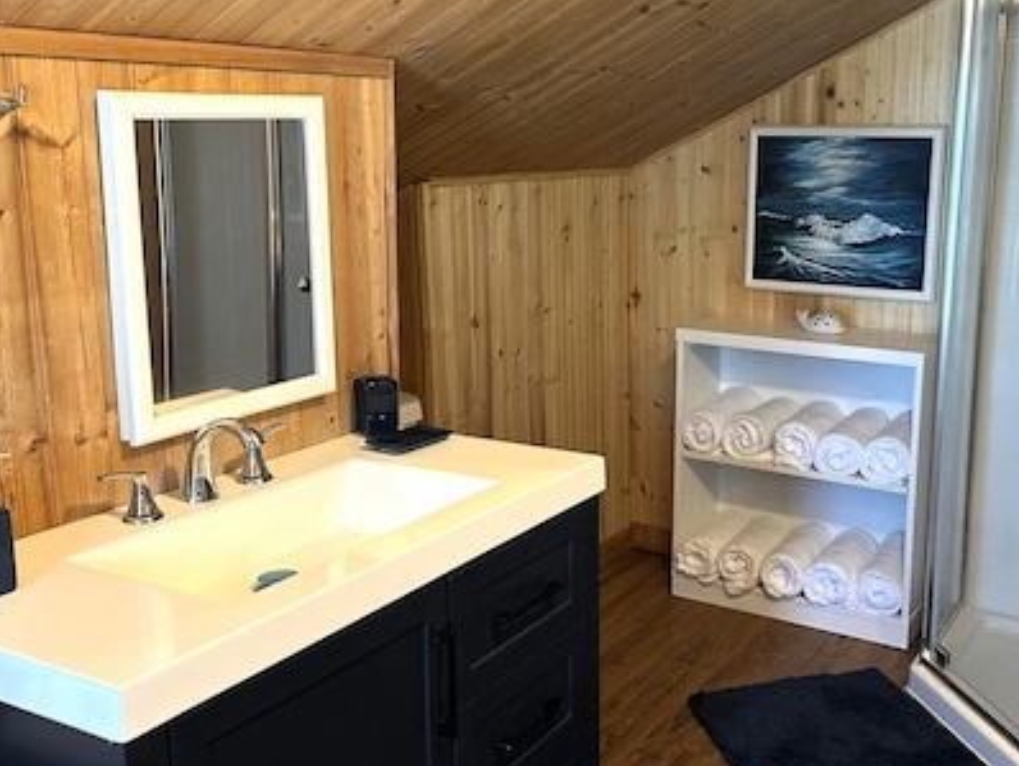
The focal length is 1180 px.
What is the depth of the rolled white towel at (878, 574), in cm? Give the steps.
Endpoints: (891, 533), (890, 615)
True span ≈ 23.6 cm
Span in pixels = √((891 − 890)² + (615 − 533)²) = 82 px
Distance from the camera = focal length × true span / span in pixels = 1180 × 23.6 / 82 = 339.6 cm
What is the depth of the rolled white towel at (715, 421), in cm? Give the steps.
Endpoints: (741, 386), (690, 451)
True span ≈ 25.1 cm
Span in pixels = √((741 − 690)² + (451 − 386)²) = 83 px
Distance from the camera = focal length × true span / span in pixels = 1180 × 25.1 / 83 = 356.8 cm
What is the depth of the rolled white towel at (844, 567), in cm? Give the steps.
Endpoints: (857, 528), (818, 605)
True span ≈ 25.2 cm
Span in pixels = √((857 − 818)² + (605 − 528)²) = 86 px
Distance from the camera = focal length × true span / span in pixels = 1180 × 25.2 / 86 = 345.8 cm
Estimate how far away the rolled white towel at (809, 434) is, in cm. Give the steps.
Endpoints: (826, 400), (785, 465)
True span ≈ 22.5 cm
Span in pixels = √((826 − 785)² + (465 − 400)²) = 77 px
Distance from the camera = focal length × true span / span in pixels = 1180 × 22.5 / 77 = 344.8 cm
